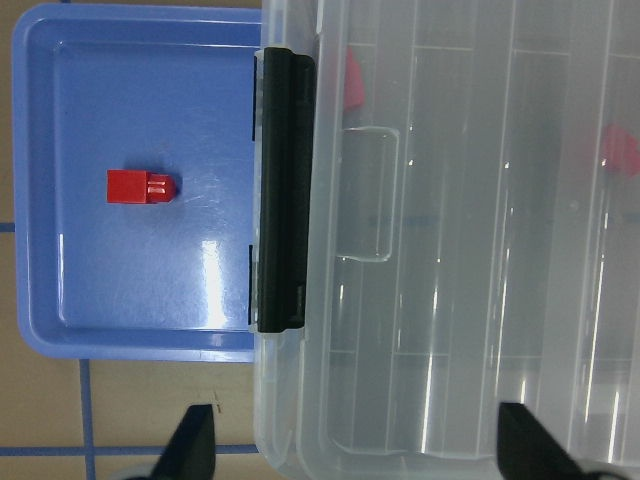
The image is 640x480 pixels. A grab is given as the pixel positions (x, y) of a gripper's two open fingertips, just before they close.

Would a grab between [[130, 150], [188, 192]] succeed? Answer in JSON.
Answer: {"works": false, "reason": "slips"}

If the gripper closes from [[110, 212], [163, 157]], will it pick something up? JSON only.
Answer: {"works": true}

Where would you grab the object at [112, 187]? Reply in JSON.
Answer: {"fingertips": [[144, 160], [146, 213]]}

